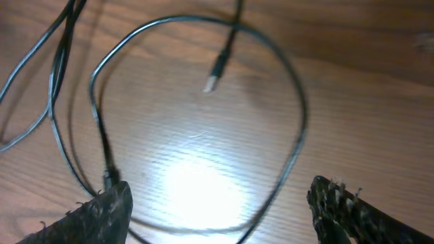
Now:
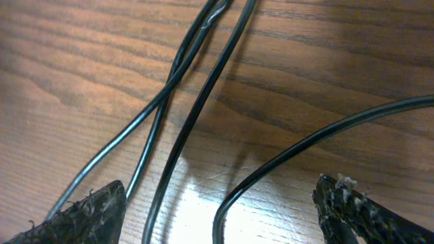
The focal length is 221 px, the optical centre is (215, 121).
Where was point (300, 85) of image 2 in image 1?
[141, 13]
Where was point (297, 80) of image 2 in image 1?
[139, 10]
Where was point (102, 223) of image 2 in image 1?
on the gripper
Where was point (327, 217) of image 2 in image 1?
on the gripper
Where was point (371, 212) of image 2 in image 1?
on the gripper
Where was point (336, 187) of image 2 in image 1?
on the gripper
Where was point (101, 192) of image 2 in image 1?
on the gripper
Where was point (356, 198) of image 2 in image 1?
on the gripper
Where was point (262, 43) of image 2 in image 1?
out of view
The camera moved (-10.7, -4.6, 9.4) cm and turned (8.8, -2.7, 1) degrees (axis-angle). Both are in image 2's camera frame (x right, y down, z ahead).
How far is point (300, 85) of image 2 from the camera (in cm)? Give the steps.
In image 1: (141, 13)
Lens distortion: small
Corrected for the turn = (141, 13) rotated by (-8.8, 2.7, -1) degrees = (155, 55)
Disparity in x = 155 - 300 = -145 px
Pixels from centre = 155 - 215 = -60 px
Depth = (focal length * move right - pixels from centre * move ahead) / disparity = (221 * (-10.7) - (-60) * 9.4) / (-145) = (-2364.7 - (-564)) / (-145) = -1800.7 / (-145) = 12.4 cm
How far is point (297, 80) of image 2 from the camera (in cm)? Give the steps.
In image 1: (139, 10)
Lens distortion: small
Corrected for the turn = (139, 10) rotated by (-8.8, 2.7, -1) degrees = (153, 52)
Disparity in x = 153 - 297 = -144 px
Pixels from centre = 153 - 215 = -62 px
Depth = (focal length * move right - pixels from centre * move ahead) / disparity = (221 * (-10.7) - (-62) * 9.4) / (-144) = (-2364.7 - (-582.8)) / (-144) = -1781.9 / (-144) = 12.4 cm
